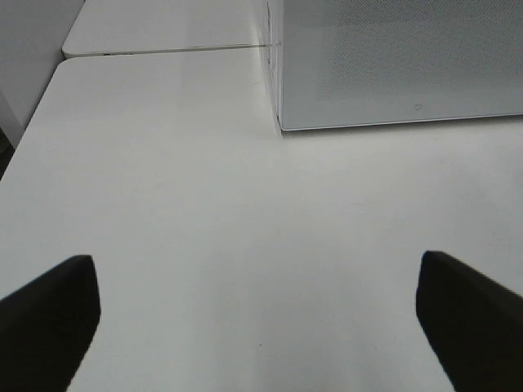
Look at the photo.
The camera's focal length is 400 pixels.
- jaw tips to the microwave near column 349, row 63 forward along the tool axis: 35.5 centimetres
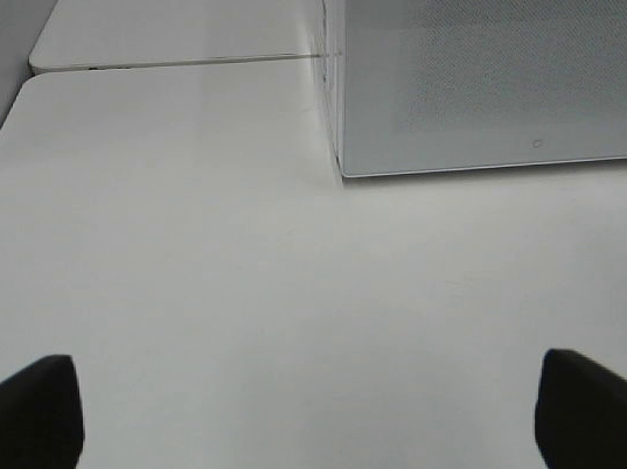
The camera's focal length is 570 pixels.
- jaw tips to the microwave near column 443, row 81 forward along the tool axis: 35.5 centimetres
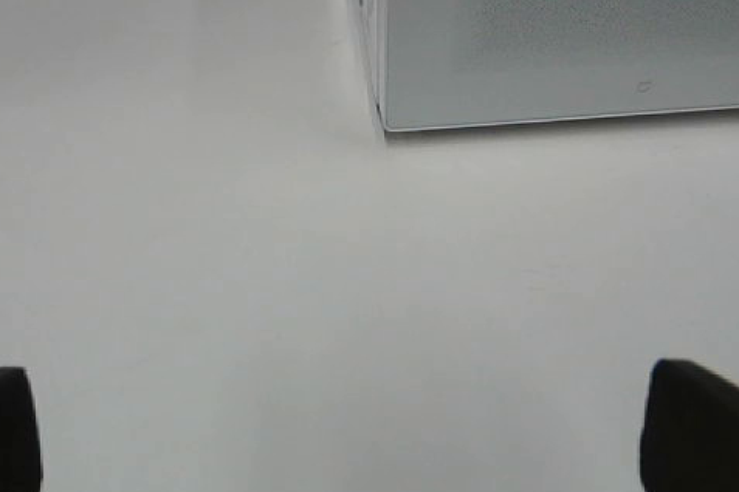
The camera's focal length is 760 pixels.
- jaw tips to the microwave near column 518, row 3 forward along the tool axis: 35.5 centimetres
